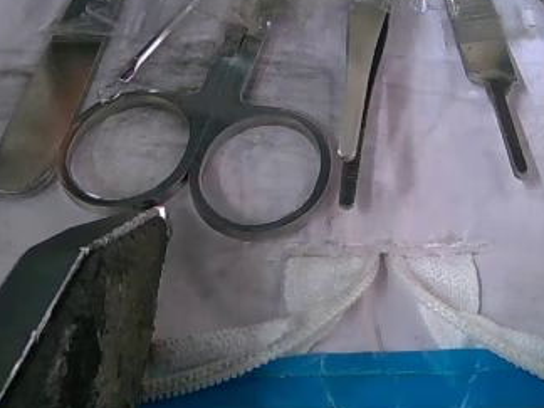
Q: Find the distance between the spot at (x=271, y=333) and the spot at (x=172, y=173). In m, please. Roughly is fine. Answer in JSON.
A: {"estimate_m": 0.03}
Q: need distance the spot at (x=73, y=388) to the spot at (x=415, y=71)
In m, please. Roughly is fine. Answer in JSON.
A: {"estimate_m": 0.08}
Q: How long would a straight line from the spot at (x=271, y=306) to the spot at (x=118, y=378) be (m)? Roughly is fine. Answer in JSON.
A: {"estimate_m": 0.02}
Q: At what distance from the camera does the spot at (x=172, y=173) appear (m)? Roughly is fine. Answer in JSON.
A: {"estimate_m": 0.11}
Q: I need to know: is the spot at (x=73, y=388) nearer the camera than the spot at (x=415, y=71) is? Answer in JSON.
A: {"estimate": true}
Q: What's the z-distance of the spot at (x=271, y=306) from the camera (m)? Roughly is fine. Answer in JSON.
A: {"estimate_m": 0.09}
Q: The spot at (x=271, y=333) is how far from the camera (m)? Roughly is fine. Answer in JSON.
A: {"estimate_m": 0.09}
